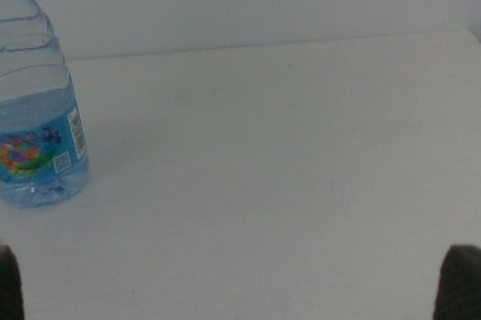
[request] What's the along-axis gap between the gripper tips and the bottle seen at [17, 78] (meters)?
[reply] 0.291
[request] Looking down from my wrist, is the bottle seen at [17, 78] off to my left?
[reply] yes
